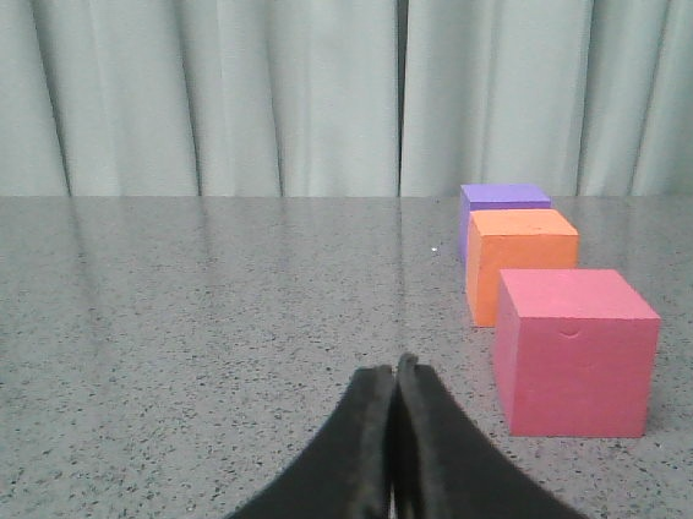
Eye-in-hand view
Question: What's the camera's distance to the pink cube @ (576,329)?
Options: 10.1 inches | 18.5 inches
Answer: 10.1 inches

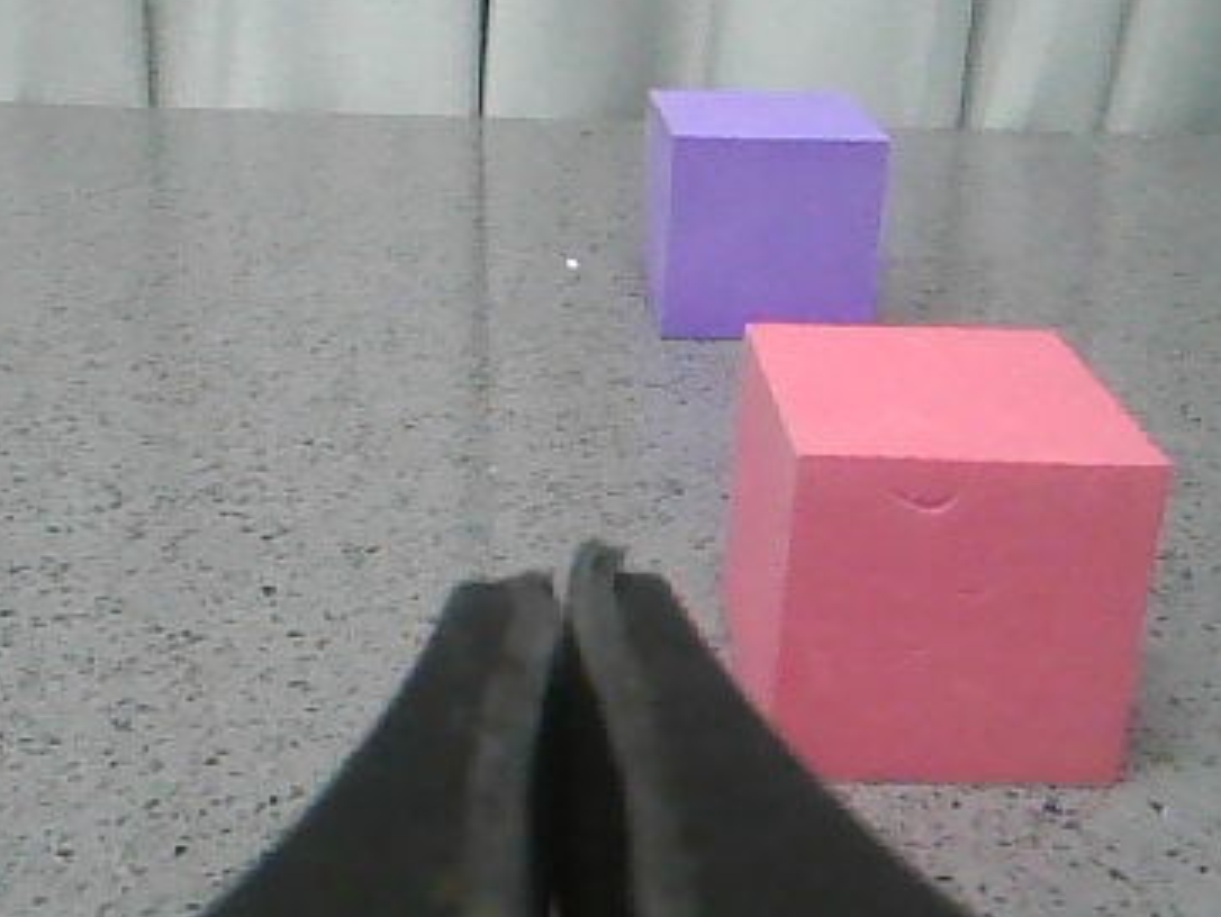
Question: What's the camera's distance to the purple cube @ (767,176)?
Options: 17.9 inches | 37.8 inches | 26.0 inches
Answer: 17.9 inches

